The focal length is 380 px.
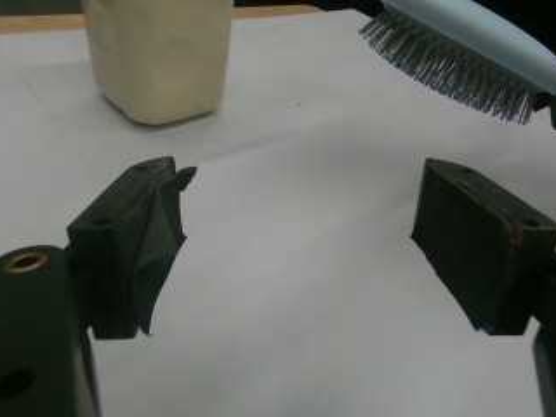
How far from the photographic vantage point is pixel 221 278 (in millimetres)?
194

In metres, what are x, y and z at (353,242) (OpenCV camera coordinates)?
(0.046, 0.021, 0.231)

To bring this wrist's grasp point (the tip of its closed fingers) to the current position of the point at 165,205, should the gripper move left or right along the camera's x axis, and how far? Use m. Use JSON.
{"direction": "left", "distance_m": 0.034}

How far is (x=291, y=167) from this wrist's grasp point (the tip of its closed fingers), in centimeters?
17.1

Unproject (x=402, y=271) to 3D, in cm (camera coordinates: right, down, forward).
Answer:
(7.3, 3.7, 22.1)

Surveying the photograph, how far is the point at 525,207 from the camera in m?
0.082

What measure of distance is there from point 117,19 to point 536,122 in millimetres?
456

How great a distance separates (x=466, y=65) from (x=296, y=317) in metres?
0.159

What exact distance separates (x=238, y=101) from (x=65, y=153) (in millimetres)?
150

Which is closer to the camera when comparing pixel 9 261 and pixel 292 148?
pixel 9 261

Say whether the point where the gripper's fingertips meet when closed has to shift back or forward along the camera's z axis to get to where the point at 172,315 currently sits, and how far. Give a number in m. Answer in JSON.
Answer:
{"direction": "forward", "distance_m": 0.066}

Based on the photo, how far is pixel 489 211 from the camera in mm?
81

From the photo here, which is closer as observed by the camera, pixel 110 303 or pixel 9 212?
pixel 110 303

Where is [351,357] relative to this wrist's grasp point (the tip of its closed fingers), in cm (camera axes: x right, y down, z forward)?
(2.9, 7.4, 6.7)

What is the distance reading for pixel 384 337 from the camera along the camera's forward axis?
18.6 centimetres

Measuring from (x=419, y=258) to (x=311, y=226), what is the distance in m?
0.069

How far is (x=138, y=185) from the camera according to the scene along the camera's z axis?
0.091 m

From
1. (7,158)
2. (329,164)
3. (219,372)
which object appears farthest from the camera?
(329,164)

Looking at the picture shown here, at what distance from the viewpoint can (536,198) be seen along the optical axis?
31.2 centimetres

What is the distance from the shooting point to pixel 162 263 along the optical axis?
0.308 ft

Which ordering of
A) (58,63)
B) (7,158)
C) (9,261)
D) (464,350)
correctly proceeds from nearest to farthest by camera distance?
(9,261), (464,350), (7,158), (58,63)

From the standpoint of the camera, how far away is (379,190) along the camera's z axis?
0.910 ft

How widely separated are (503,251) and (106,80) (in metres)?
0.275

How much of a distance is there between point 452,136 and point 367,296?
0.237 metres

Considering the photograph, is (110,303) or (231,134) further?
(231,134)

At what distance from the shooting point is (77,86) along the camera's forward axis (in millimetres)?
304

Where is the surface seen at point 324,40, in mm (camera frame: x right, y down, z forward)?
(61, -223, 500)
